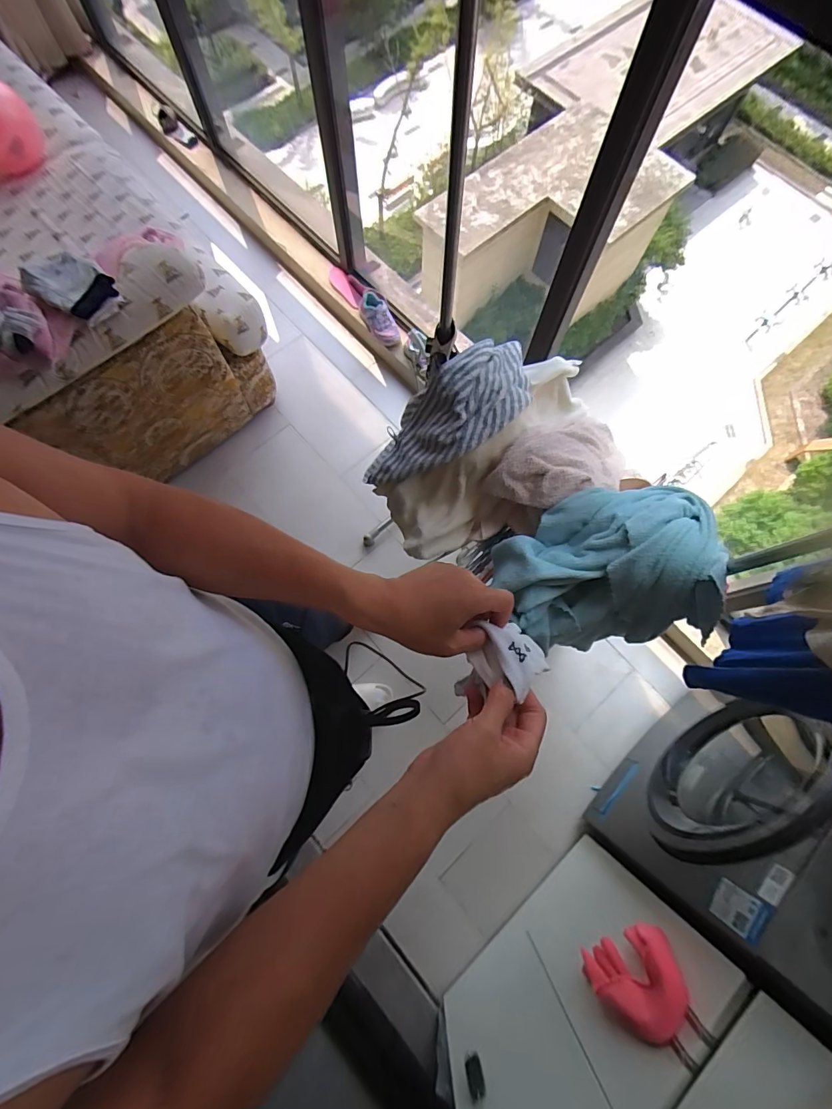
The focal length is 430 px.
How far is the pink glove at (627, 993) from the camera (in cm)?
83.5
